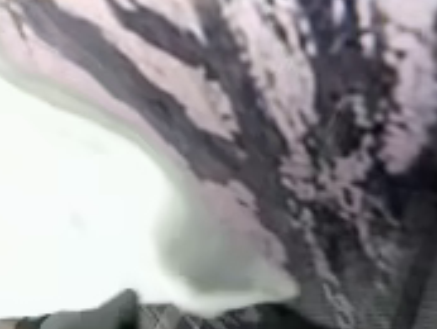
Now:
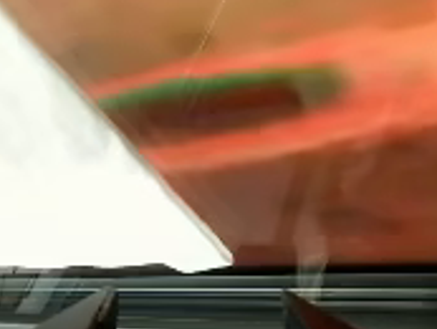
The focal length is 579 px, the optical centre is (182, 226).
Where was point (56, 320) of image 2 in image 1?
on the gripper
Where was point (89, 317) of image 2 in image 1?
on the gripper
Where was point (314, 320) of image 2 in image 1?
on the gripper
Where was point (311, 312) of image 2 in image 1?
on the gripper
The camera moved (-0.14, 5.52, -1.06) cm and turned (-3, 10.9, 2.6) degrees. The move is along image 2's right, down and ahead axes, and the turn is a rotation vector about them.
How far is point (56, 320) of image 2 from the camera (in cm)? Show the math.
Match in image 1: it moves with the camera, so can't triangulate
Depth ~ 13.8 cm
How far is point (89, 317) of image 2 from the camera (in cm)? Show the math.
Match in image 1: it moves with the camera, so can't triangulate
Depth ~ 14.0 cm
